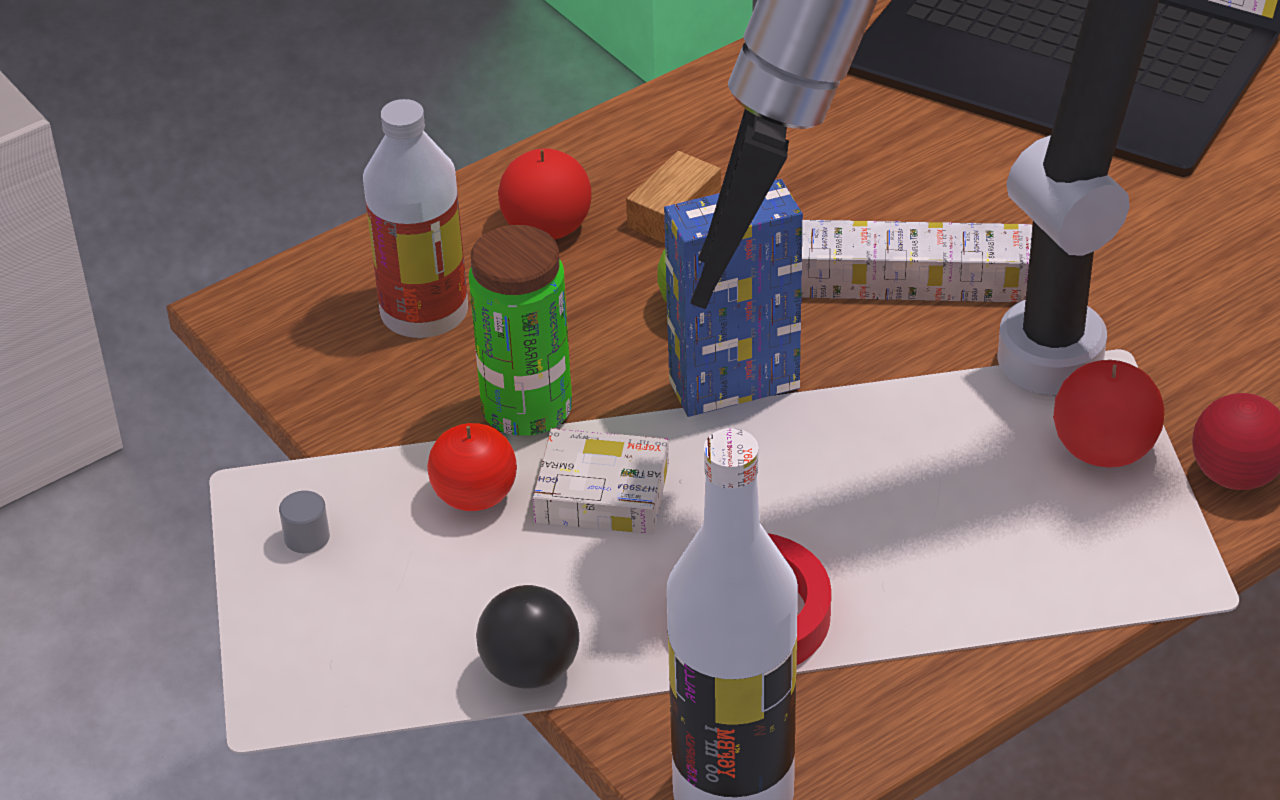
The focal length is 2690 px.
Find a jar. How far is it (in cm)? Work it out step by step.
Position in the image: (520, 330)
Endpoints: (474, 333), (567, 327)
Size in the image = √((567 − 474)² + (333 − 327)²) = 93 px
Physical size ≈ 6.4 cm
Distance = focal length × physical size / size in the image = 2690 × 6.4 / 93 = 185.1 cm
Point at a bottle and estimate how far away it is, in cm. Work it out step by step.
Position in the image: (414, 227)
Endpoints: (368, 223), (459, 213)
Size in the image = √((459 − 368)² + (223 − 213)²) = 92 px
Physical size ≈ 6.6 cm
Distance = focal length × physical size / size in the image = 2690 × 6.6 / 92 = 193.0 cm
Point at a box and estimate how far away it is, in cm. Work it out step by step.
Position in the image: (915, 260)
Endpoints: (915, 299), (917, 222)
Size in the image = √((917 − 915)² + (299 − 222)²) = 77 px
Physical size ≈ 5.8 cm
Distance = focal length × physical size / size in the image = 2690 × 5.8 / 77 = 202.6 cm
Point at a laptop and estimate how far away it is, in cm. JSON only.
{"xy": [1034, 56], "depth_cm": 220.9}
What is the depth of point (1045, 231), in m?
1.839
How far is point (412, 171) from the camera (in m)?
1.906
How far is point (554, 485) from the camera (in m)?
1.845
